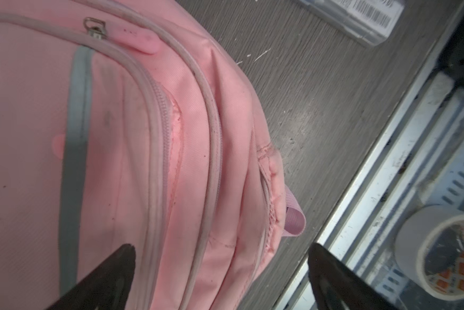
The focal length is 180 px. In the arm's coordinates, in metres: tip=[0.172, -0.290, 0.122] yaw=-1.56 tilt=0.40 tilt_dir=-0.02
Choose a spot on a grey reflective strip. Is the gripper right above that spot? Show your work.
Grey reflective strip: pixel (80, 87)
Spot straight below the gripper: (216, 225)
Error right in the picture ≈ -0.078 m
Error up in the picture ≈ 0.086 m
Picture right, in the arm's axes = (cos(yaw), sin(yaw)) = (cos(-1.56), sin(-1.56)) = (0.011, -1.000)
Picture up, in the arm's axes = (-sin(yaw), cos(yaw)) = (1.000, 0.011)
Move = error right * picture right + error up * picture up = -0.078 * (0.011, -1.000) + 0.086 * (1.000, 0.011) = (0.085, 0.079) m
Target = tip + move = (0.172, -0.290) + (0.085, 0.079) = (0.257, -0.211) m
Distance to move = sqrt(0.085^2 + 0.079^2) = 0.116 m
Lined up (within 0.02 m)? 0.116 >= 0.02, so no
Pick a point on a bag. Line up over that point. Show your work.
Bag: pixel (115, 147)
Spot straight below the gripper: (216, 225)
Error right in the picture ≈ -0.059 m
Error up in the picture ≈ 0.054 m
Picture right, in the arm's axes = (cos(yaw), sin(yaw)) = (cos(-1.56), sin(-1.56)) = (0.011, -1.000)
Picture up, in the arm's axes = (-sin(yaw), cos(yaw)) = (1.000, 0.011)
Move = error right * picture right + error up * picture up = -0.059 * (0.011, -1.000) + 0.054 * (1.000, 0.011) = (0.053, 0.060) m
Target = tip + move = (0.172, -0.290) + (0.053, 0.060) = (0.225, -0.230) m
Distance to move = sqrt(0.053^2 + 0.060^2) = 0.080 m
Lined up before the move (within 0.02 m)? 0.080 >= 0.02, so no
